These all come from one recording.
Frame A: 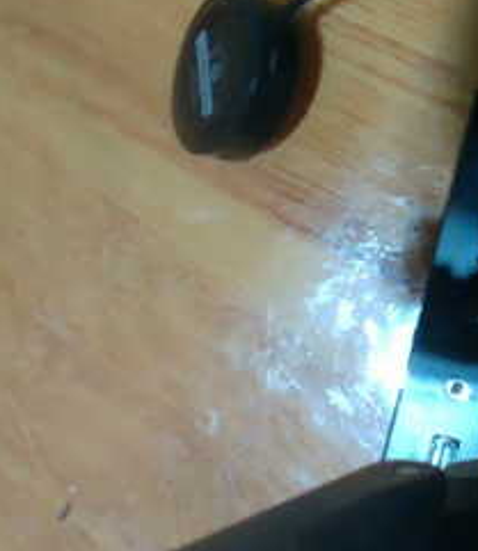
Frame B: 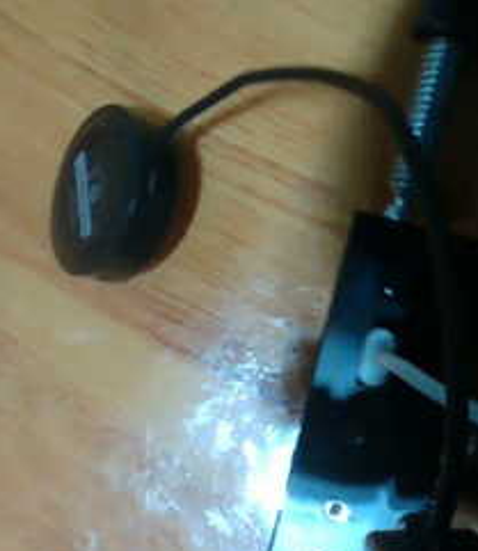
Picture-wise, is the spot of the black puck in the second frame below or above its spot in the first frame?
Below.

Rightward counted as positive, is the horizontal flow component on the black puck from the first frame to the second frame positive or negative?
Negative.

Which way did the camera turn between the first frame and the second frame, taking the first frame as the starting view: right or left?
Right.

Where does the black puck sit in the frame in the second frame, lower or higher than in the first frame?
Lower.

